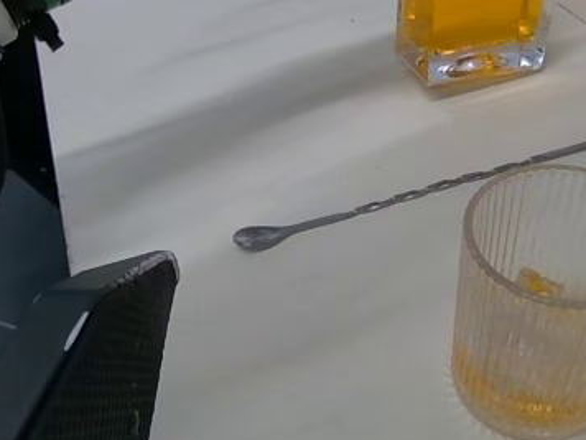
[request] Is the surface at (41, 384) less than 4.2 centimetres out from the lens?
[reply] no
